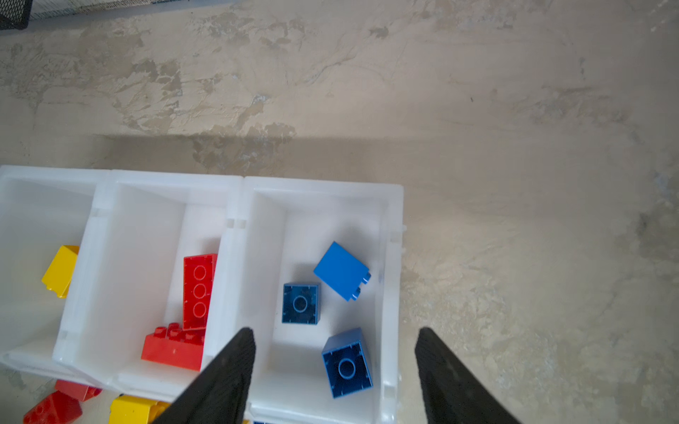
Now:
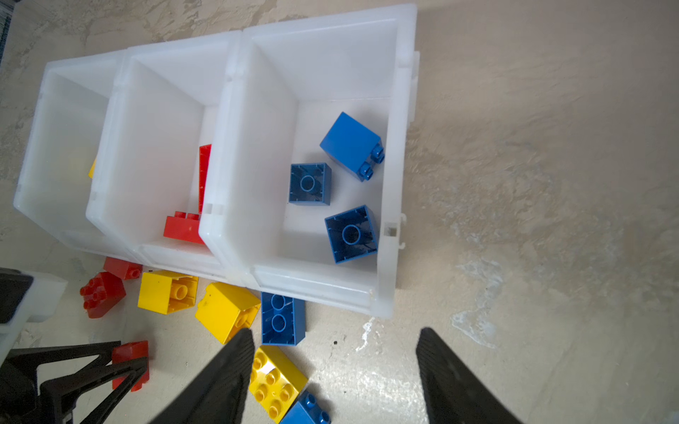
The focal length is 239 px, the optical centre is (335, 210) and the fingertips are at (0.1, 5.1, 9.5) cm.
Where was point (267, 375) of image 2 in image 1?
out of view
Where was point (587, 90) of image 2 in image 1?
[525, 228]
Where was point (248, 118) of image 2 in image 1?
[247, 259]
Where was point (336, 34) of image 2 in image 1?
[335, 196]
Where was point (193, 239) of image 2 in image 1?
[177, 363]
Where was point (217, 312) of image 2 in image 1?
out of view
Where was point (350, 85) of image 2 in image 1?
[340, 212]
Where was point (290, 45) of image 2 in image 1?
[290, 195]
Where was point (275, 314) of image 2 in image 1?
out of view
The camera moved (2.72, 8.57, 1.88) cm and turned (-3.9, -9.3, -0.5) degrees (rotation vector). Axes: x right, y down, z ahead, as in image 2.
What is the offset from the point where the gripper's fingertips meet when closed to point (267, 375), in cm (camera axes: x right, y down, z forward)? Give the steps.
Same point in image 1: out of view, so can't triangulate
Depth: about 19.7 cm
Right of the camera: about -5.6 cm
Down from the camera: about 12.7 cm
Offset = (right, down, depth) - fingertips = (-5.6, 12.7, 19.7) - (0.1, 5.1, 9.5) = (-5.7, 7.6, 10.2) cm
Between the fingers? no
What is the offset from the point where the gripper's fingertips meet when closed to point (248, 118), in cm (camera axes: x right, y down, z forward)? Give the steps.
Same point in image 1: (247, 259)
Lens distortion: small, but non-square pixels can throw off triangulation
Depth: about 18.0 cm
Right of the camera: about -6.6 cm
Down from the camera: about -6.5 cm
Offset = (right, down, depth) - fingertips = (-6.6, -6.5, 18.0) - (0.1, 5.1, 9.5) = (-6.7, -11.6, 8.5) cm
Between the fingers? no
